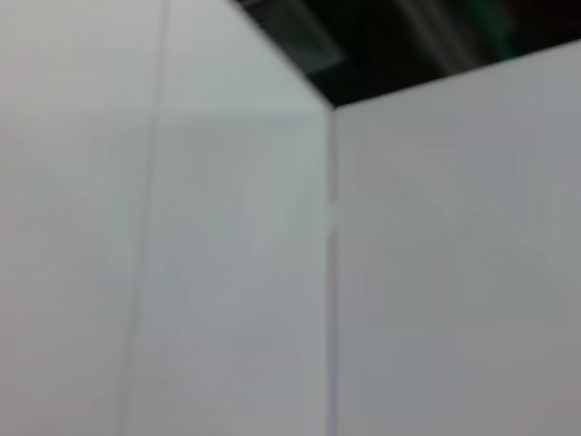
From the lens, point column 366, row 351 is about 1081 millimetres away.
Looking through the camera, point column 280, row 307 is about 991 millimetres away.
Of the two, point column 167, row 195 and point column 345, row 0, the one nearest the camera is point column 167, row 195.
